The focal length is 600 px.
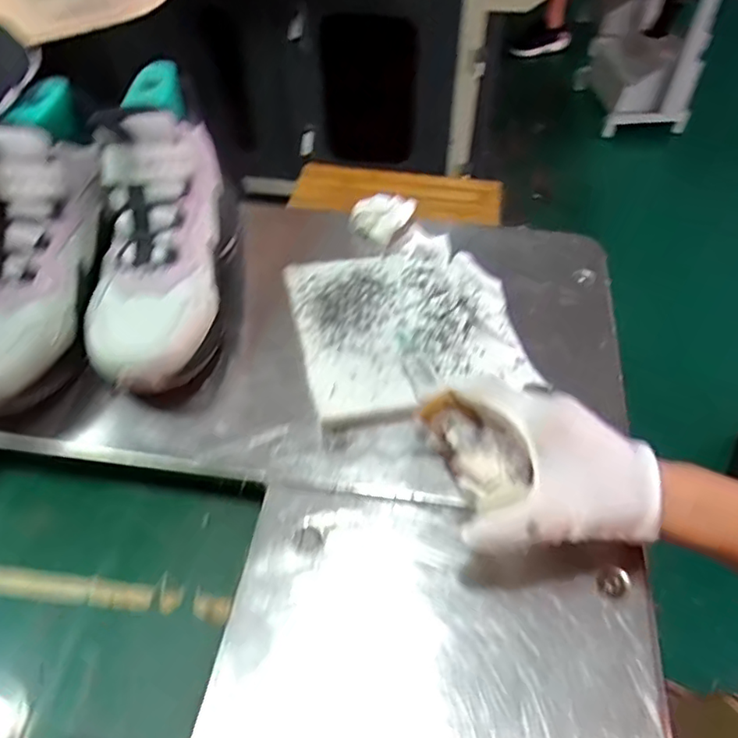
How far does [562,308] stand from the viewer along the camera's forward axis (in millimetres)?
493

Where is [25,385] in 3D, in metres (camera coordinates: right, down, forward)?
(-0.237, 0.012, 0.413)

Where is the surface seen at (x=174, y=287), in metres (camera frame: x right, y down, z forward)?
(-0.136, -0.057, 0.417)

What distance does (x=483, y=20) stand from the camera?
4.362ft

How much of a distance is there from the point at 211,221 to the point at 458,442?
0.848 ft

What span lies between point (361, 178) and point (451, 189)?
16.1 centimetres

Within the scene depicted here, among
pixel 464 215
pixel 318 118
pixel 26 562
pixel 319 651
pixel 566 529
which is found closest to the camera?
pixel 566 529

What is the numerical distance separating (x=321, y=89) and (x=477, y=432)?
1.35 m

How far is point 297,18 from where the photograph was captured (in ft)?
4.29

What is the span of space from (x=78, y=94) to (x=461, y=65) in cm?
89.5

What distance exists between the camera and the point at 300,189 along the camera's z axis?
1.07 m

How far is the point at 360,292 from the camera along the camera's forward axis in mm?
479

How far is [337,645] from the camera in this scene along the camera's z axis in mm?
339

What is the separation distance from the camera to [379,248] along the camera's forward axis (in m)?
0.54

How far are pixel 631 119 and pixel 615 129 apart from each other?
0.300 feet

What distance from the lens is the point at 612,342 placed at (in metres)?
0.47

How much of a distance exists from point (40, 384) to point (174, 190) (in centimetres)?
16.6

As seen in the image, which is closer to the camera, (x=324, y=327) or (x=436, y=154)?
(x=324, y=327)

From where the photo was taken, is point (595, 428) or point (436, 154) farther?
point (436, 154)

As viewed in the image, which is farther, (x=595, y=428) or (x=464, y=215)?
(x=464, y=215)

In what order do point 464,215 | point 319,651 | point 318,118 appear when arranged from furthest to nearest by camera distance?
point 318,118 > point 464,215 > point 319,651

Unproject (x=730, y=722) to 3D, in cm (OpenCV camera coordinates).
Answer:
(26.6, 25.9, 43.9)

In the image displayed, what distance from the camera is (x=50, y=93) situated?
1.428 ft
